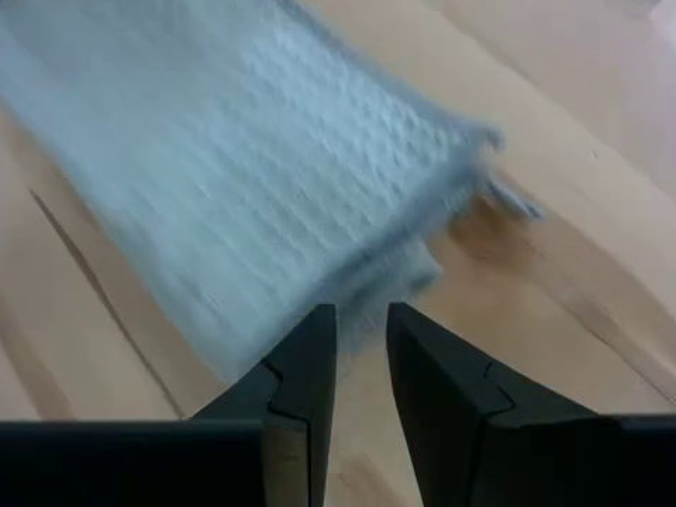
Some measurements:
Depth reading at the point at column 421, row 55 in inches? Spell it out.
Seven inches

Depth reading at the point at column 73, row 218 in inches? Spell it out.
Seven inches

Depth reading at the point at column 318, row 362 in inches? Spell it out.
Three inches

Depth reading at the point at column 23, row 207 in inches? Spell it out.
Eight inches

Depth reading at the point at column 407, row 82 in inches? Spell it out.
Seven inches

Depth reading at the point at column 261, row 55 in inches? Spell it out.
Six inches

